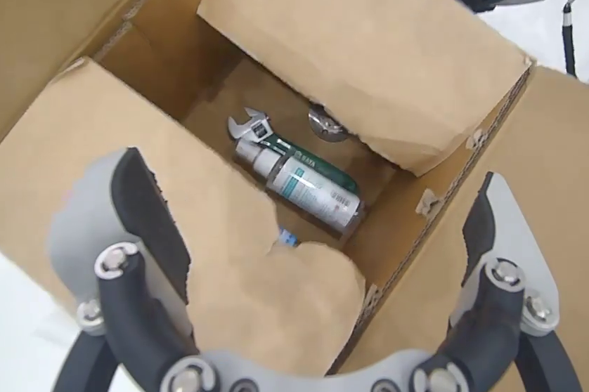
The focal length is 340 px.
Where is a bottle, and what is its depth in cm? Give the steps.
Location: (311, 193)
Endpoints: (237, 144), (356, 219)
Apparent size = √((356 - 237)² + (219 - 144)²) = 141 px
Real size ≈ 13.6 cm
Depth = focal length · real size / apparent size = 340 · 13.6 / 141 = 32.8 cm
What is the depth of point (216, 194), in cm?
19.4
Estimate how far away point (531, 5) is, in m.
0.42
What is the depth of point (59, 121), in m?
0.20
